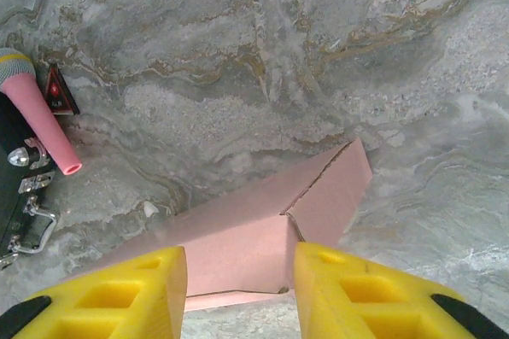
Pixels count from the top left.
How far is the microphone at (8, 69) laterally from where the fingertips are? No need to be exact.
27 cm left

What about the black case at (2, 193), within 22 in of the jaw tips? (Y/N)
Y

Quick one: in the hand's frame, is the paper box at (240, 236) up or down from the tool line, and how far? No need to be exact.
3 cm down

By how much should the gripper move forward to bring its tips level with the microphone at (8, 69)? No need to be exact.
31 cm

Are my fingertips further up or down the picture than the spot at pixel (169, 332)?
up

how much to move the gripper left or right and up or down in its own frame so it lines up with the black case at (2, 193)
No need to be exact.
28 cm left, then 16 cm down

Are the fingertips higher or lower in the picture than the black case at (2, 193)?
lower

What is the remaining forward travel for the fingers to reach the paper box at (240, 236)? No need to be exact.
4 cm

